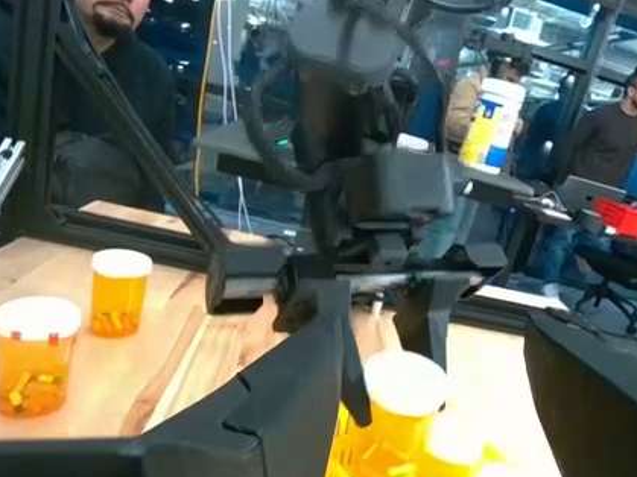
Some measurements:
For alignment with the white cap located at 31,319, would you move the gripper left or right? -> The lateral correction needed for the white cap located at 31,319 is to the left.
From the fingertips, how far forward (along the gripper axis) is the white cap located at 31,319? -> The fingertips would come level with the white cap located at 31,319 after a forward move of 0.171 metres.
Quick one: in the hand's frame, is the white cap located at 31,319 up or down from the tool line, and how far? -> For the arm to point straight at the white cap located at 31,319, its up/down shift in the gripper's frame is 0.094 metres down.
